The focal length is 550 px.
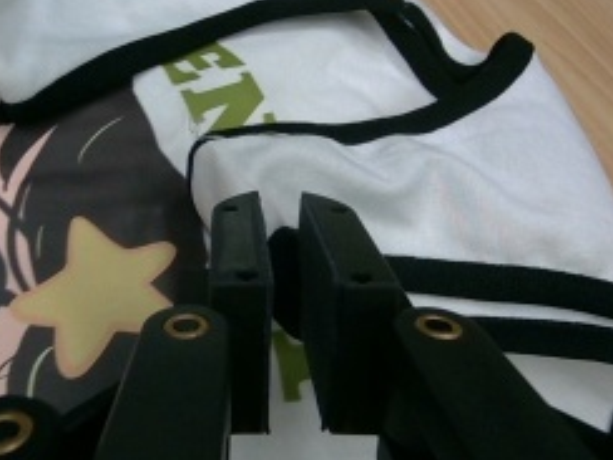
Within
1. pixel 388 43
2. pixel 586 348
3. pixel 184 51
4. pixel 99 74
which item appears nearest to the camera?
pixel 586 348

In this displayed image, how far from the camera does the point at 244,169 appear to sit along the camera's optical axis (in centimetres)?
11.5

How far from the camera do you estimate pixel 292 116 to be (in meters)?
0.166

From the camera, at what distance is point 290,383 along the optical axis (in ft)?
0.378

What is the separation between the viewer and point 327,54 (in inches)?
7.36

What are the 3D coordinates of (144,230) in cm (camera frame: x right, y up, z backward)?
(-4.0, 0.0, -13.2)

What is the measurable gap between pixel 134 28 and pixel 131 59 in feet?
0.048

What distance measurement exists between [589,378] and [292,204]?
0.236ft

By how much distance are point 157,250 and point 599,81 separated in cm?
21.4

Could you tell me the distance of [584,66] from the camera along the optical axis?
0.254 metres

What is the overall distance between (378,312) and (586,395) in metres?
0.075

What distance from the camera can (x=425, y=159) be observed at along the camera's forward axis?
136 millimetres

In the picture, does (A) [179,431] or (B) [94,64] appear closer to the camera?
(A) [179,431]

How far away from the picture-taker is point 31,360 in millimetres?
109

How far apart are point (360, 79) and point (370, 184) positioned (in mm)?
76

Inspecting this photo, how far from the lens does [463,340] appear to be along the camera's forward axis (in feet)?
0.213

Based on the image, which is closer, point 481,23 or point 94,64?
point 94,64

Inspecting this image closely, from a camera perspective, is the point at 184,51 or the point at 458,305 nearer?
the point at 458,305

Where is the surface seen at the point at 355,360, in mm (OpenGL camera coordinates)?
(6, -16, -71)

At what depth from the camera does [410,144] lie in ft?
0.471

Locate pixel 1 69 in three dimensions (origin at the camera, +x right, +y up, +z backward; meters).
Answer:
(-0.071, 0.037, -0.117)

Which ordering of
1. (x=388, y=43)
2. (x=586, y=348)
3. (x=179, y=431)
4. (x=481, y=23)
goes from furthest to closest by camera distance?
(x=481, y=23), (x=388, y=43), (x=586, y=348), (x=179, y=431)

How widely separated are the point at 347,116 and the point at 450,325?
0.387ft
